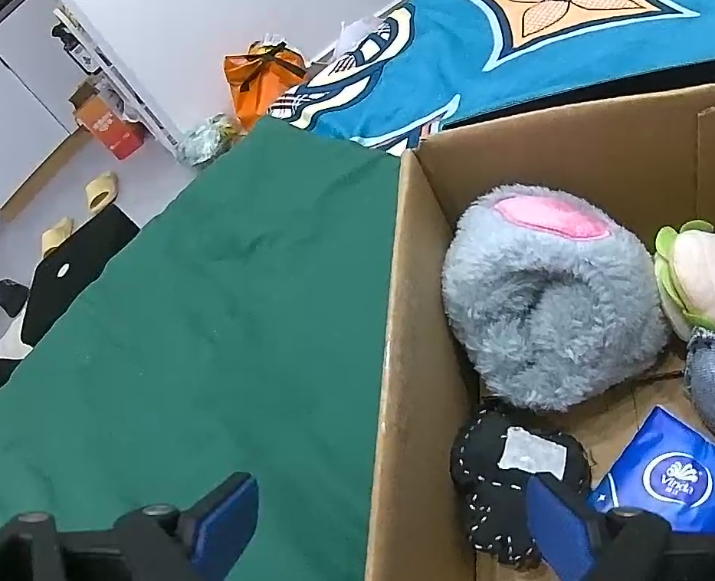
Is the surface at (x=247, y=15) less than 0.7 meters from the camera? No
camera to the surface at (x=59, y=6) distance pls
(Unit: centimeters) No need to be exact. About 129 centimeters
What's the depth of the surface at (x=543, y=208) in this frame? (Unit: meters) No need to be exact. About 0.20 meters
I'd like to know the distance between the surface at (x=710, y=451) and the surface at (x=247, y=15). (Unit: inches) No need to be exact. About 57 inches
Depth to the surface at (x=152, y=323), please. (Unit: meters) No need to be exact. About 0.44 meters
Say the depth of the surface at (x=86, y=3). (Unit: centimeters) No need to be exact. About 112 centimeters
